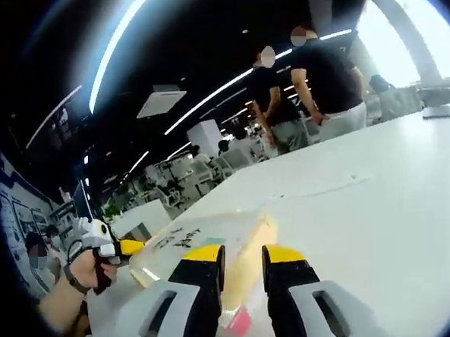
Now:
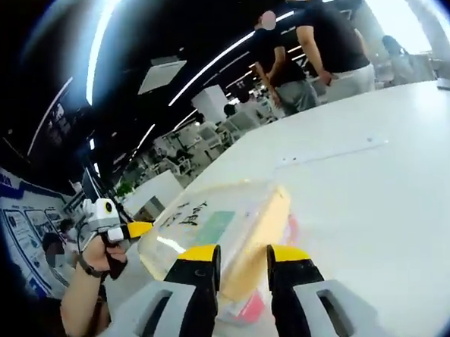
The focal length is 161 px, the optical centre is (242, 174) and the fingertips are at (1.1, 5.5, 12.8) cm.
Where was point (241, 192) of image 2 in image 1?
[233, 221]
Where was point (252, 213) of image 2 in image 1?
[242, 238]
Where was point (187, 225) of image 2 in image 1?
[181, 247]
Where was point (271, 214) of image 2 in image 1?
[259, 240]
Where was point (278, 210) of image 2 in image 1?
[265, 237]
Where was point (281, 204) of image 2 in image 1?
[268, 230]
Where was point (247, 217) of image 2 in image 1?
[237, 242]
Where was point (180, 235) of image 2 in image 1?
[174, 256]
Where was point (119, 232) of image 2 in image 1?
[111, 247]
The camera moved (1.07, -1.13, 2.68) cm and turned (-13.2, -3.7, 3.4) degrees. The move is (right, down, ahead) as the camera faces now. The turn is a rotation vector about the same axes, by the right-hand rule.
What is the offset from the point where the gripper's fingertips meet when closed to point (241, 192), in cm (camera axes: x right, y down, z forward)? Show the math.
In image 1: (233, 221)
Lens distortion: small
Without the rotation = (233, 221) rotated by (13.2, 3.7, -3.4) degrees = (245, 183)
Shift in y = 183 − 192 = -9 px, too small to triangulate
Estimated depth ≈ 19.7 cm
Right of the camera = (x − centre x) × depth / focal length = (241 − 242) × 19.7 / 161 = -0.1 cm
Down from the camera = (y − centre y) × depth / focal length = (192 − 174) × 19.7 / 161 = 2.2 cm
Offset = (right, down, depth) − fingertips = (-0.1, 2.2, 19.7) − (1.1, 5.5, 12.8) = (-1.2, -3.3, 6.9) cm
Is that point where the fingertips would close? no
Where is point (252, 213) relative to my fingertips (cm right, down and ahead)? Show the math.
In image 1: (242, 238)
Lens distortion: too large to triangulate
Estimated depth ≈ 15.0 cm
Right of the camera = (x − centre x) × depth / focal length = (252 − 242) × 15.0 / 161 = 0.9 cm
Down from the camera = (y − centre y) × depth / focal length = (213 − 174) × 15.0 / 161 = 3.6 cm
Offset = (right, down, depth) − fingertips = (0.9, 3.6, 15.0) − (1.1, 5.5, 12.8) = (-0.2, -1.9, 2.2) cm
Is that point where the fingertips would close? no
